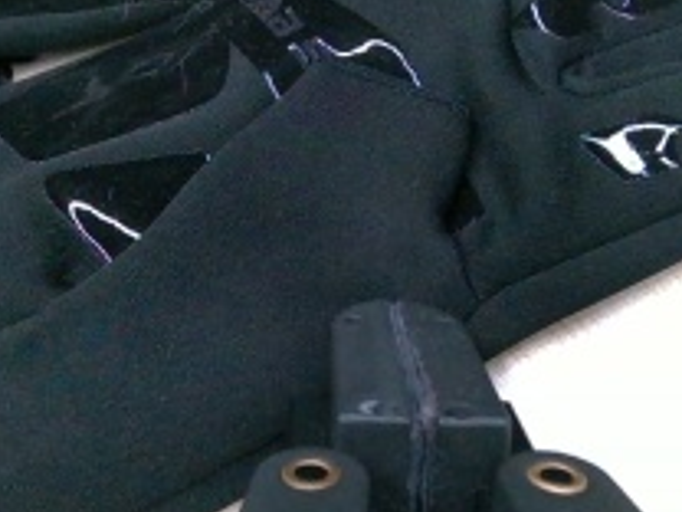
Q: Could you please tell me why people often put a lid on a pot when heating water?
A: A lid keeps heat and steam in, so the water boils sooner.
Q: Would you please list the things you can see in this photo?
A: I can see dark fabric with glossy black patches, a pale surface, and dark gripper parts with two brass-coloured rings.
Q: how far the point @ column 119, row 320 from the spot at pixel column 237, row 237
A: approx. 2.6 centimeters
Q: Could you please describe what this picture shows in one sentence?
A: It is a close-up of dark fabric with shiny black patches lying on a pale surface, with the dark jaws of a gripper at the bottom edge.
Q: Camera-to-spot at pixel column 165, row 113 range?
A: approx. 15.7 centimeters
